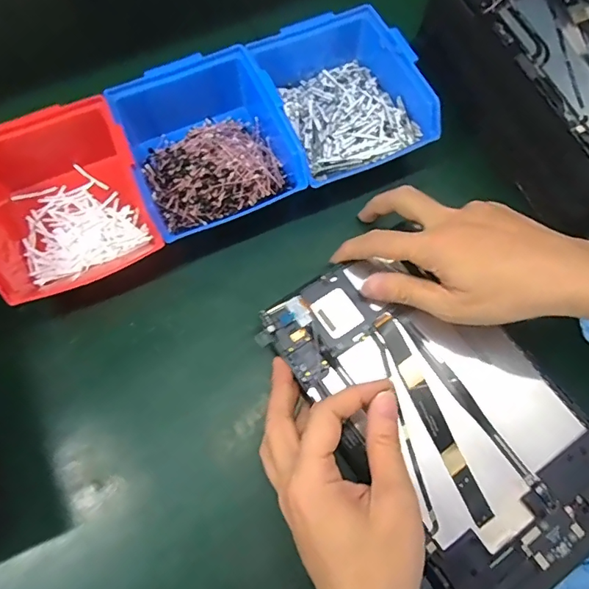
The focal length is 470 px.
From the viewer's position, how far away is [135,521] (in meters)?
0.331

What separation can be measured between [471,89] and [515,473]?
12.33 inches

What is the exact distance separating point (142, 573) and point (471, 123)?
442 mm

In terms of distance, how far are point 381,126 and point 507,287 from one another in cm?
19.5

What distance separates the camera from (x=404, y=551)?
244mm

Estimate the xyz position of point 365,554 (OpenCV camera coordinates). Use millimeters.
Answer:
(36, 132, 238)

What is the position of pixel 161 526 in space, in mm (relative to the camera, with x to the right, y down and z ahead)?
(-94, 163, 330)

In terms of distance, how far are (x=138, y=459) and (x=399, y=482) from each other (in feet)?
0.626

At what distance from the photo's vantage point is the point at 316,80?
0.439 metres

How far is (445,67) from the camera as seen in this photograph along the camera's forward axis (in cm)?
42.6

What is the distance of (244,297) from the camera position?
39.4cm

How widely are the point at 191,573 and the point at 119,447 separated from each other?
99mm

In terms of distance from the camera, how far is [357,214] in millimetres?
405

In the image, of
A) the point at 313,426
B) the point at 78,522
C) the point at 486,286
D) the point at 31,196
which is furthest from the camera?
the point at 31,196

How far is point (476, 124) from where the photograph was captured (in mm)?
416

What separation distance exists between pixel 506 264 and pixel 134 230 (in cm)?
28.6

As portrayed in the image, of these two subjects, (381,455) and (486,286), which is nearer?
(381,455)

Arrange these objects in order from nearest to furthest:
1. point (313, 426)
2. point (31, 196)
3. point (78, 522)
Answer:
point (313, 426) < point (78, 522) < point (31, 196)

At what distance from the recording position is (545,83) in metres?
0.354

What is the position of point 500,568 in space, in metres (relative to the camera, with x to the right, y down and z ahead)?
(0.129, 0.172, 0.294)

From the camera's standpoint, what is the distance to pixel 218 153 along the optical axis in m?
0.383

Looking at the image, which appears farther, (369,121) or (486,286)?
(369,121)

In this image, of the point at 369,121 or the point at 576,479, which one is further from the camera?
the point at 369,121
